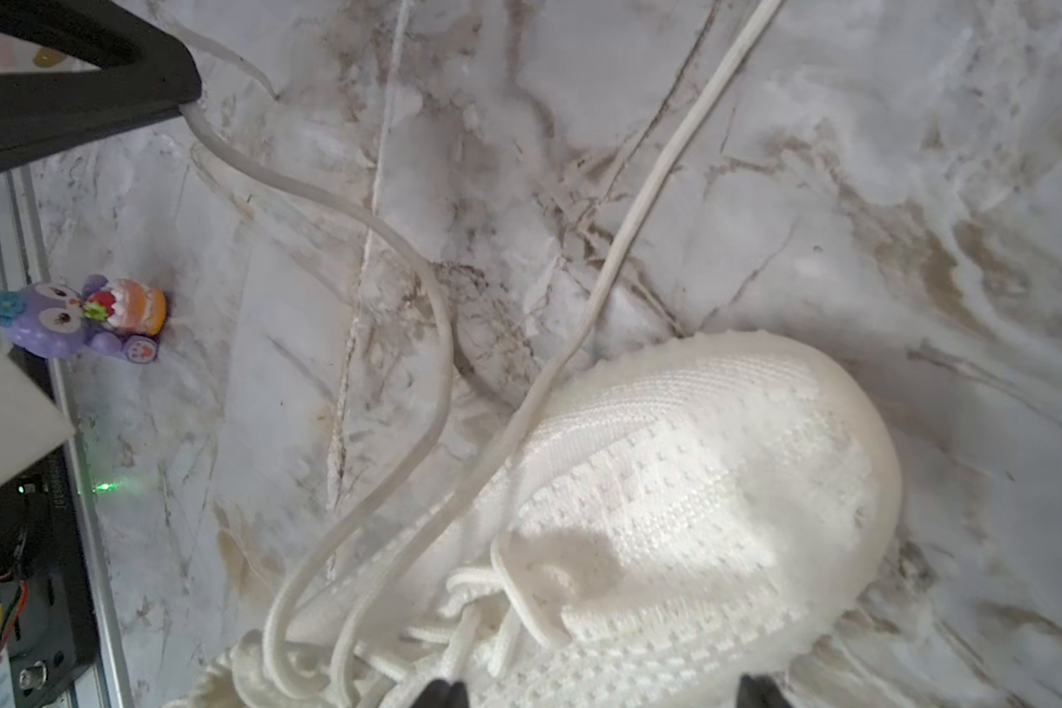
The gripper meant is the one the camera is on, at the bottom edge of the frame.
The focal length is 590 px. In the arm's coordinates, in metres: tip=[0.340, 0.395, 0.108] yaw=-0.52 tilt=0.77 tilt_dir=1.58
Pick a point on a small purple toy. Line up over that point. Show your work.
Small purple toy: at (49, 316)
Where the gripper would land: (694, 642)
Offset right in the image: about -0.313 m
Offset up in the image: about 0.106 m
Image right, in the arm's axes = (cos(yaw), sin(yaw)) = (cos(-0.52), sin(-0.52)) = (0.868, -0.497)
Image up, in the arm's axes = (-sin(yaw), cos(yaw)) = (0.497, 0.868)
Move = offset right * image right + offset up * image up = -0.313 * (0.868, -0.497) + 0.106 * (0.497, 0.868) = (-0.219, 0.248) m
New position = tip + move = (0.340, 0.395) + (-0.219, 0.248) = (0.121, 0.643) m
Length of the move = sqrt((-0.219)^2 + 0.248^2) = 0.331 m
Lined up already (within 0.02 m)? 0.331 >= 0.02, so no
